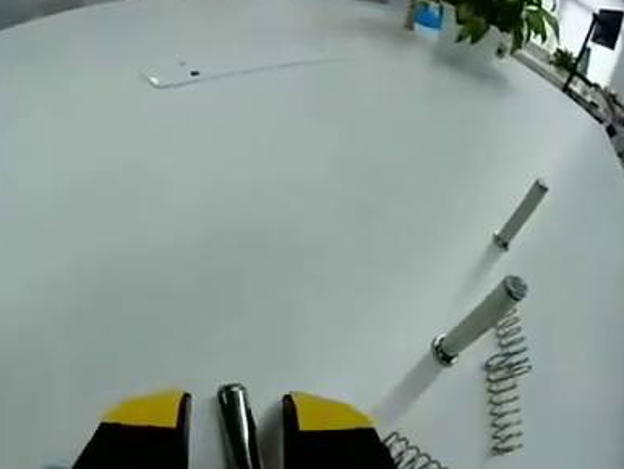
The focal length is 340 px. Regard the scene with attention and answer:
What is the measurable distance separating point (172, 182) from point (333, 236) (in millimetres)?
101

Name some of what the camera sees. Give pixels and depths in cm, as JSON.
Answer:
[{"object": "pin", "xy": [247, 468], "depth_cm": 9.6}]

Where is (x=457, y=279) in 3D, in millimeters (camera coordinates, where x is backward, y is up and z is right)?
(-196, -27, 90)

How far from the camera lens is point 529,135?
0.46m

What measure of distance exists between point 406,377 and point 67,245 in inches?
7.09

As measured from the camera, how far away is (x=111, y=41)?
0.37 m

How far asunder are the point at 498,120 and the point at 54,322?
1.830 ft

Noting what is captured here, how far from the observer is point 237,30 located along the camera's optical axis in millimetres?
464

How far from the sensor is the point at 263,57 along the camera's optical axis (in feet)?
1.24

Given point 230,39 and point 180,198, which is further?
point 230,39

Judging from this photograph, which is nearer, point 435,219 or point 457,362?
point 457,362

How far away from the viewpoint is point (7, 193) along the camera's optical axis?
0.15 metres

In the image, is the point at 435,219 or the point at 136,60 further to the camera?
the point at 136,60

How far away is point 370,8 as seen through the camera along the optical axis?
1.02m

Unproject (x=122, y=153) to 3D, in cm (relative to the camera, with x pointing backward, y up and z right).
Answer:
(-20.2, 5.6, -12.6)

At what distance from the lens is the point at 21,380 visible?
3.68 inches

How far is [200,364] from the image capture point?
0.414 ft

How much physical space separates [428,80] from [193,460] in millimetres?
547
